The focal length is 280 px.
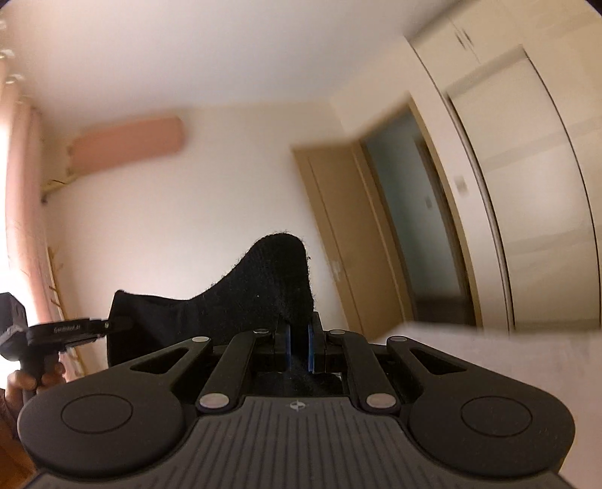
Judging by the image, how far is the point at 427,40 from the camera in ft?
5.248

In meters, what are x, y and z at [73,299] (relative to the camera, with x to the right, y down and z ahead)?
(-1.629, 0.280, 1.478)

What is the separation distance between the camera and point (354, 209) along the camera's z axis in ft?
7.845

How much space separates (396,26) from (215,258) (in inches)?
93.40

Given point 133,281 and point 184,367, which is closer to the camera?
point 184,367

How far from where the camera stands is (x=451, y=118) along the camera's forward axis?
174.8 centimetres

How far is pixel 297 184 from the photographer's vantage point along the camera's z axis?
88.37 inches

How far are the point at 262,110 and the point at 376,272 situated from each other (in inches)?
69.19

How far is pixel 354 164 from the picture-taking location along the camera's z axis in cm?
246.6

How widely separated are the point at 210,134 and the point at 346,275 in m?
1.600

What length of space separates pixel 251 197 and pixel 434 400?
84.02 inches

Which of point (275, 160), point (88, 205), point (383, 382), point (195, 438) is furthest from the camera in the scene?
point (275, 160)

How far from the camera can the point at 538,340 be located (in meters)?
0.716

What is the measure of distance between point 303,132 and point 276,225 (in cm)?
93.3

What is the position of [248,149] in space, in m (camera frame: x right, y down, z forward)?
(-0.451, -0.886, 2.119)

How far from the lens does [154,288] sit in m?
1.736

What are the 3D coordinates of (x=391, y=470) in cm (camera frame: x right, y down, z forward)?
(1.6, 3.8, 3.8)

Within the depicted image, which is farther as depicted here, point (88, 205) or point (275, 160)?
point (275, 160)

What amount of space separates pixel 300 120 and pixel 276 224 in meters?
1.044

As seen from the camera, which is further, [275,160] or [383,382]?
[275,160]

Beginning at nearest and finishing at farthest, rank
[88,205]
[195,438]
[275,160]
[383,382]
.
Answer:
[195,438] < [383,382] < [88,205] < [275,160]

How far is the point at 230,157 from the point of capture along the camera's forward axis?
205.8 cm

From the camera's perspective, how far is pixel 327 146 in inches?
93.72
